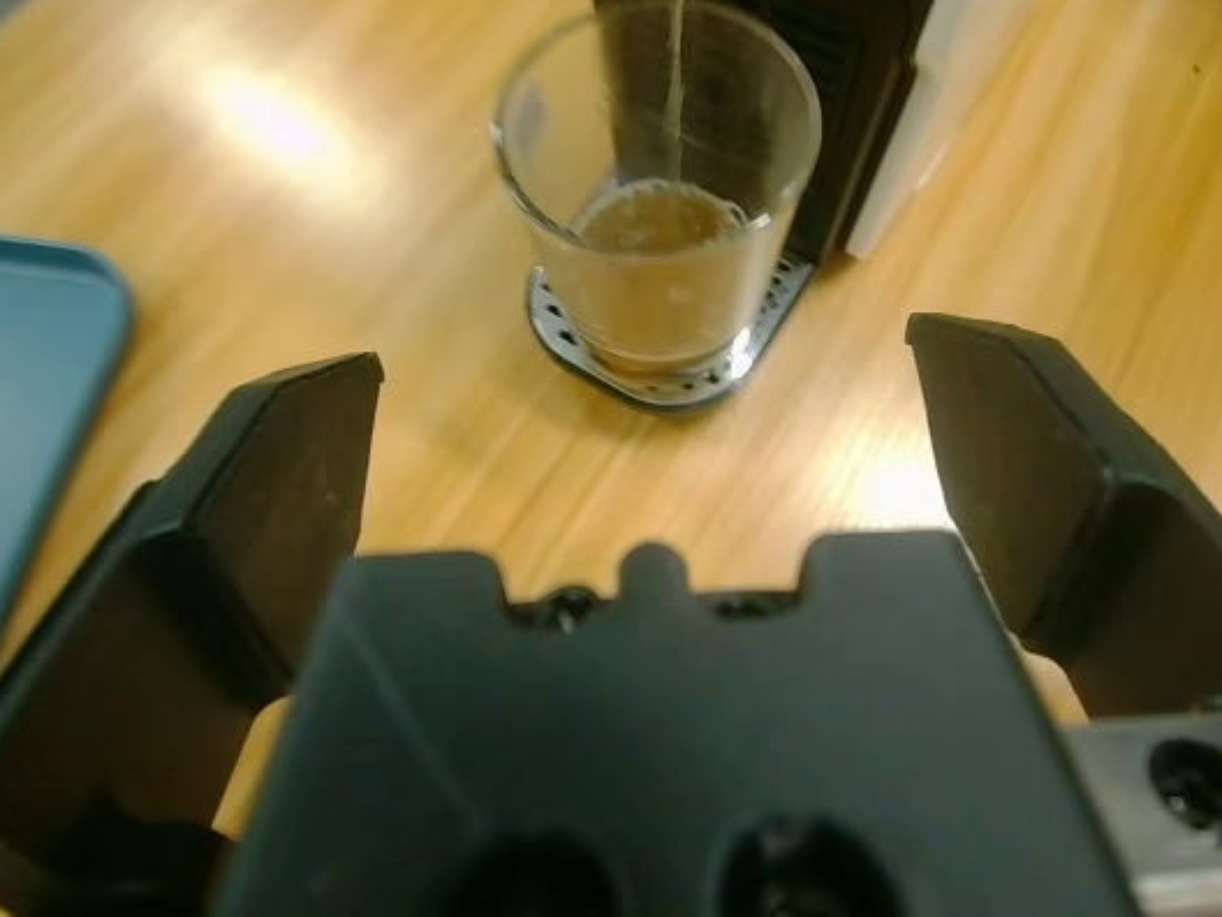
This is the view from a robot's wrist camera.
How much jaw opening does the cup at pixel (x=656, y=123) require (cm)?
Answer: About 6.8 centimeters
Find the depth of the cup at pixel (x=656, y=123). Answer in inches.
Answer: About 7.7 inches
